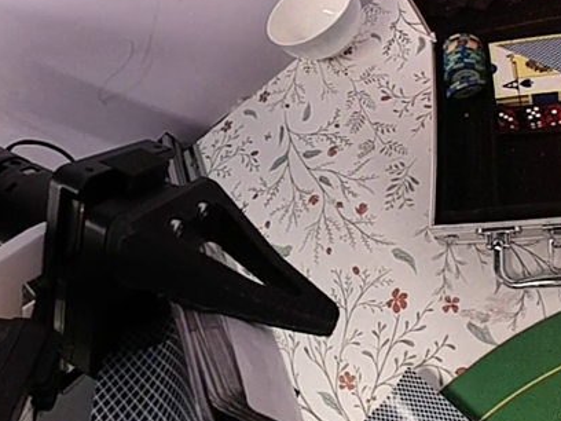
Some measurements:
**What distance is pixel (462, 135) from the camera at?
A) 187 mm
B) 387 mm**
B

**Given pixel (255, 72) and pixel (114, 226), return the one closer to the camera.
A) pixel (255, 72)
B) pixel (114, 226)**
B

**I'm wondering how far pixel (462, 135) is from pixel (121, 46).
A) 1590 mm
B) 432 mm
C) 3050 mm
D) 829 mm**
B

